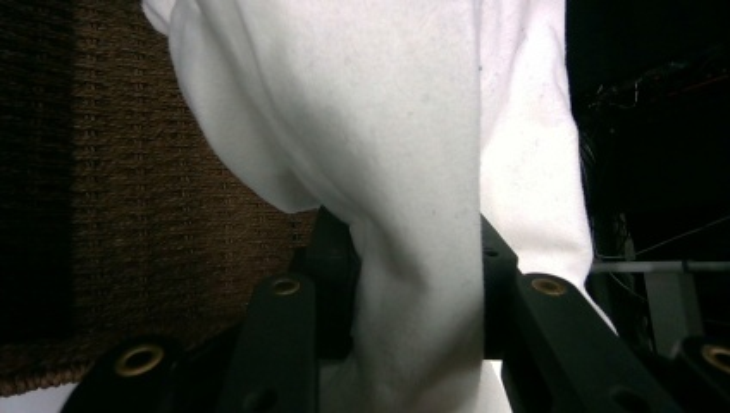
- far object the spot at pixel [167, 126] vs the spot at pixel [369, 59]: spot at pixel [167, 126]
- Euclidean distance the spot at pixel [369, 59] to the spot at pixel [262, 169] (centimetres): 4.2
- the spot at pixel [238, 42] to the spot at pixel [167, 126] dist (centimetres): 23.2
- Distance (the spot at pixel [348, 241], the spot at pixel [722, 236]) (centimetres): 174.7
